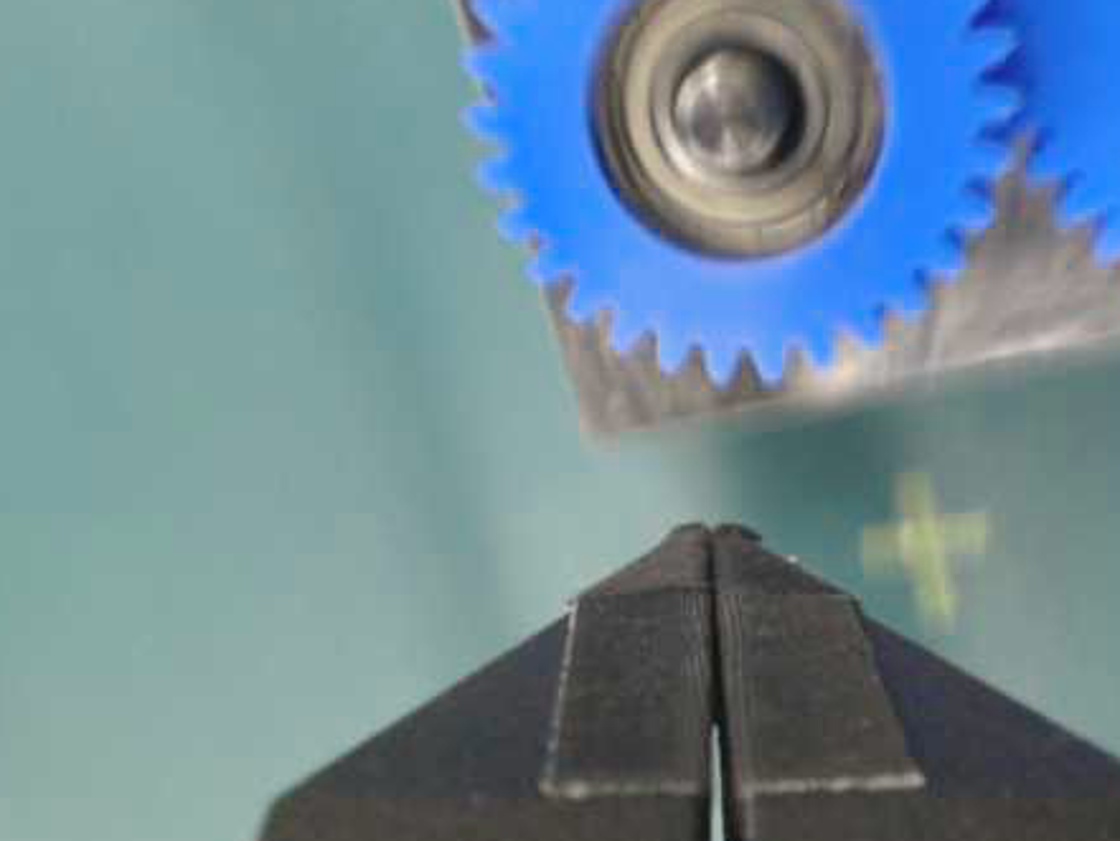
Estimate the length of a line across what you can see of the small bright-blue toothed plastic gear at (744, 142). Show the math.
Real size ≈ 6.2 cm
Edges: (496, 142), (1004, 142)
Size in pixels = 1004 - 496 = 508 px
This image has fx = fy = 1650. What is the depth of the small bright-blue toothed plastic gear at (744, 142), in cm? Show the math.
Depth = focal length * real size / size in pixels = 1650 * 6.2 / 508 = 20.1 cm
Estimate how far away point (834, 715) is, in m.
0.107
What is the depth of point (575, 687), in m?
0.111
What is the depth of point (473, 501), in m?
0.297
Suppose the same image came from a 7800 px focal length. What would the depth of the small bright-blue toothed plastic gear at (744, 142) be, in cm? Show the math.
Depth = focal length * real size / size in pixels = 7800 * 6.2 / 508 = 95.2 cm
